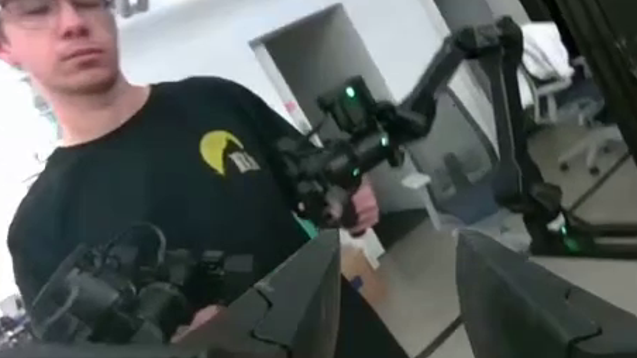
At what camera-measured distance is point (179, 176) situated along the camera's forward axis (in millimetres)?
580

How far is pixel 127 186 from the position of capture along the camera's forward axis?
567mm

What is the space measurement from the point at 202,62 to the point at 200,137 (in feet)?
10.59

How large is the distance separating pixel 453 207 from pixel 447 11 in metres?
2.73

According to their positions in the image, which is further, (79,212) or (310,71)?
(310,71)

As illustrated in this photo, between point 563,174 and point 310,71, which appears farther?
point 310,71

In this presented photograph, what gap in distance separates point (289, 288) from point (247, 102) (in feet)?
2.07

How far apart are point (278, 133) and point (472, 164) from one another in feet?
7.28

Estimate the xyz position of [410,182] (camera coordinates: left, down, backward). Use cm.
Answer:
(-49.2, 1.8, -240.3)

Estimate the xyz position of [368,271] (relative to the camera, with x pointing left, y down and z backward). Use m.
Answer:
(-0.377, 0.685, -3.403)

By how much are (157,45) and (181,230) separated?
3364mm

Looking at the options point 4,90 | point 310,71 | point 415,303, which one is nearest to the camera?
point 415,303

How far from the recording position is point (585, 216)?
252.4cm

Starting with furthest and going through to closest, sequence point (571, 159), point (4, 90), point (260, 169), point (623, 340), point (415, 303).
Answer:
point (571, 159) > point (4, 90) > point (415, 303) > point (260, 169) > point (623, 340)

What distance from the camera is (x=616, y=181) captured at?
8.828ft

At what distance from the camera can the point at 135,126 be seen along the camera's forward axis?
1.956 feet

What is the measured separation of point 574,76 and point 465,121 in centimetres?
110.7

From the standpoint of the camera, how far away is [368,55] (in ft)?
12.97

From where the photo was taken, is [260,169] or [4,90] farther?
[4,90]

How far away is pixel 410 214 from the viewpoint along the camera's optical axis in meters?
4.46

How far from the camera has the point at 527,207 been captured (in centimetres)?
74.0

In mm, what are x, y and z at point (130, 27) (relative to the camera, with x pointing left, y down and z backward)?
(1390, -1128, -3536)

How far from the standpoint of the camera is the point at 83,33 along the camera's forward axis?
56.6 cm
